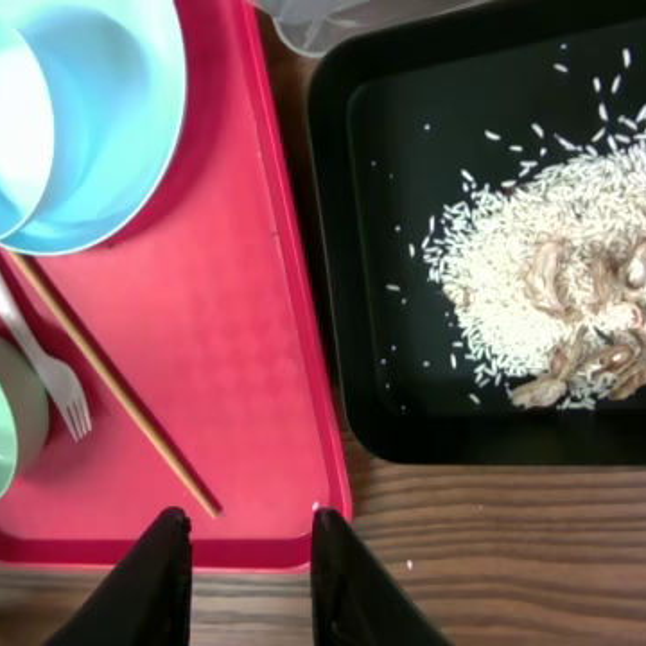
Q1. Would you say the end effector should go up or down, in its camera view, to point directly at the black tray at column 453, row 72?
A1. Up

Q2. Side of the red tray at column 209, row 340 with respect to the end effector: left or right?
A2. Left

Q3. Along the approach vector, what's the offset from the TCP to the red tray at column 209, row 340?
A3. Approximately 225 mm

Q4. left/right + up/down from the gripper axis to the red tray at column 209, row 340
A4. 24 mm to the left, then 76 mm down

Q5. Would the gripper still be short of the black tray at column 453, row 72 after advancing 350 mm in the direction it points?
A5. No

